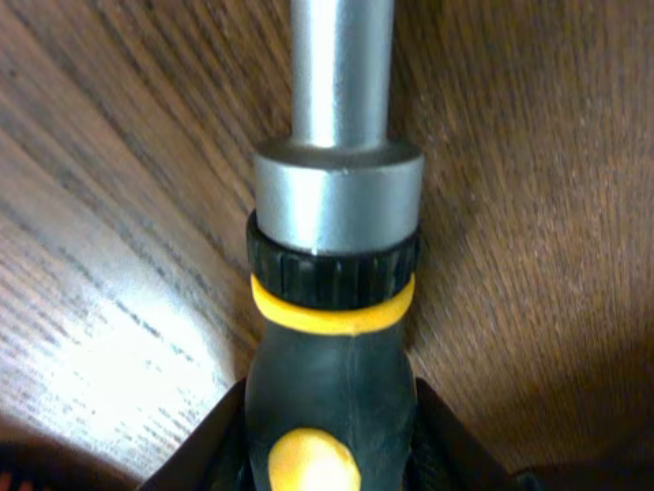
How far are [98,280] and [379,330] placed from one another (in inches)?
1.92

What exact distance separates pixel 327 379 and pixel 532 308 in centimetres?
6.3

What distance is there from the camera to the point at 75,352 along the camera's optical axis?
83mm

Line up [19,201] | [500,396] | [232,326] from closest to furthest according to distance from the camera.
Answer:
[19,201]
[232,326]
[500,396]

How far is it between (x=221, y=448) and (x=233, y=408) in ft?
0.038

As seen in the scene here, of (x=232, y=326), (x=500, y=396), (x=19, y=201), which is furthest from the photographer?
(x=500, y=396)

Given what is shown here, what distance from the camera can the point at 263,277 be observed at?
0.062 m

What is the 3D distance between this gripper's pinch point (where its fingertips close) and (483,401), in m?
0.049

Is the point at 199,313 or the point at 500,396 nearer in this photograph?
the point at 199,313

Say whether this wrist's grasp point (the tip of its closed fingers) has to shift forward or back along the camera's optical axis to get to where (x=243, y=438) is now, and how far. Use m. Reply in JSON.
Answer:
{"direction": "back", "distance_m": 0.017}

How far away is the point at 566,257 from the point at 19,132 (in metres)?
0.103

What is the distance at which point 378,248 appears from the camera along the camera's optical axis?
5.5cm

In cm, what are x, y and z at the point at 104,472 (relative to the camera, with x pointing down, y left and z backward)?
(5.3, 5.2, -10.3)

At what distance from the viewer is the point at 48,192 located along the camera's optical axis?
6.6 centimetres

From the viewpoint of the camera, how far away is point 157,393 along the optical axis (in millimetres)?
93

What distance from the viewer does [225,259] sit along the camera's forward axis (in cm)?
7.9

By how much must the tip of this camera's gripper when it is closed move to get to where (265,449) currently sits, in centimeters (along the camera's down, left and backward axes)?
(-0.1, 1.1, 2.3)

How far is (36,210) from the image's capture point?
67mm

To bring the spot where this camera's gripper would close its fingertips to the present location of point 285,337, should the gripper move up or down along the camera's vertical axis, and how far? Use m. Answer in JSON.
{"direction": "up", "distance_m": 0.021}

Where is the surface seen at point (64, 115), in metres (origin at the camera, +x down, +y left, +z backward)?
(-0.018, 0.036, -0.061)

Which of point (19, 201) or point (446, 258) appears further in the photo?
point (446, 258)

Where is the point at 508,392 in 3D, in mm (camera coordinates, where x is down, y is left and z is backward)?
(40, -50, -120)

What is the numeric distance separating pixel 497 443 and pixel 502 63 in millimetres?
113

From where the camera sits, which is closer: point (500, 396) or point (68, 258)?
point (68, 258)

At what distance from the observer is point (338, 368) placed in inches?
2.46

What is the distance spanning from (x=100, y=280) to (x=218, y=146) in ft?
0.104

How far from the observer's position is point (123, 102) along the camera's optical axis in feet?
0.202
